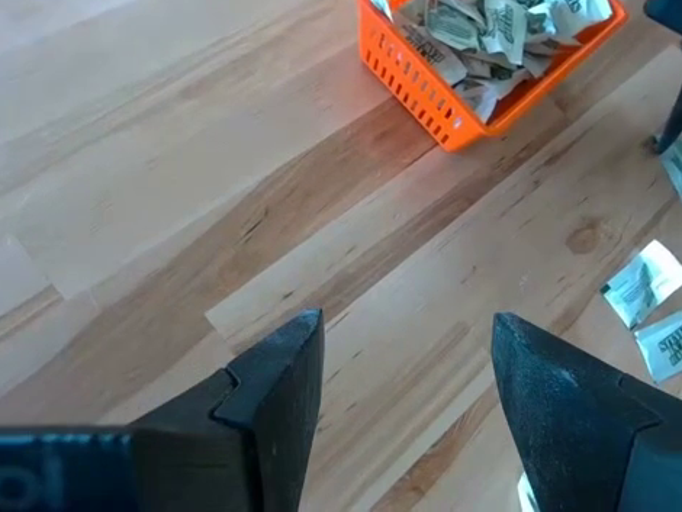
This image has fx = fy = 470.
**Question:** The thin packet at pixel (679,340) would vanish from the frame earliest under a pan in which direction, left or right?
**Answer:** left

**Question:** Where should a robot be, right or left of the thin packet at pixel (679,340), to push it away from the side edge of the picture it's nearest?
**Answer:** right

